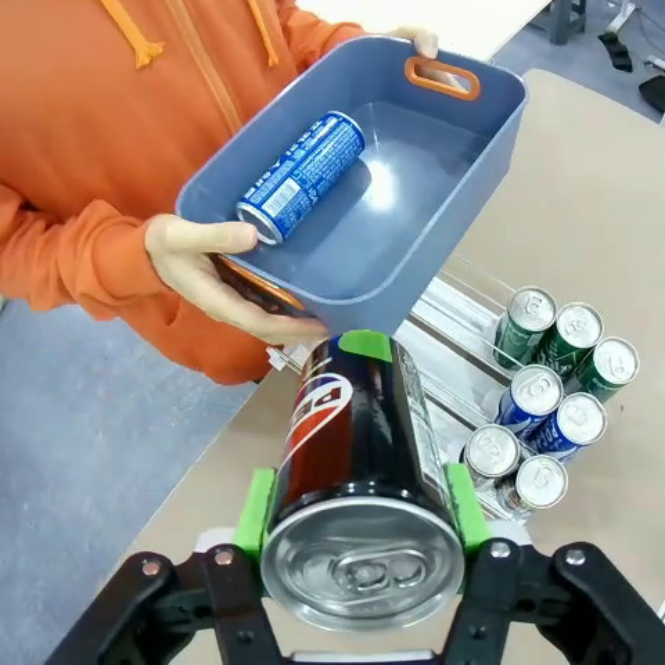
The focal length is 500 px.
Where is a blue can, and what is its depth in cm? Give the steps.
Location: (301, 176)
Opposite edges: (281, 156), (323, 195)
Span in the image = √((323 - 281)² + (195 - 156)²) = 57 px
Physical span ≈ 5.3 cm
Distance from the camera = focal length × physical span / span in the image = 500 × 5.3 / 57 = 46.5 cm
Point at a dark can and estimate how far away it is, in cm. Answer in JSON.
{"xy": [363, 553], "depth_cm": 10.6}
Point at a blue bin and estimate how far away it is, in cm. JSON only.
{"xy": [369, 248], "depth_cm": 45.1}
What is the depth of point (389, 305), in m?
0.367
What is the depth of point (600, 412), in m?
0.451
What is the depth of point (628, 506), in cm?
53.4
